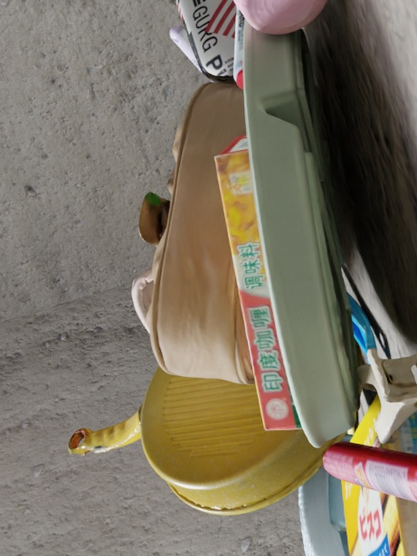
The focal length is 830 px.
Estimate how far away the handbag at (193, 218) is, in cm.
58.0
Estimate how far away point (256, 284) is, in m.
0.46
